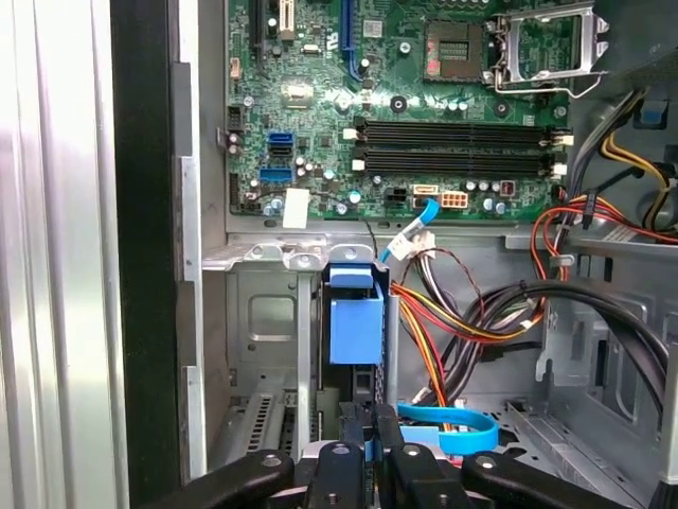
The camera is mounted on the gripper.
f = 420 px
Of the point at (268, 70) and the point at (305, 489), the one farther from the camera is the point at (268, 70).
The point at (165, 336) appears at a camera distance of 15 centimeters.
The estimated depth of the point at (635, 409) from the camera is 24 centimeters.
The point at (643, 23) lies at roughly 25 centimeters from the camera.
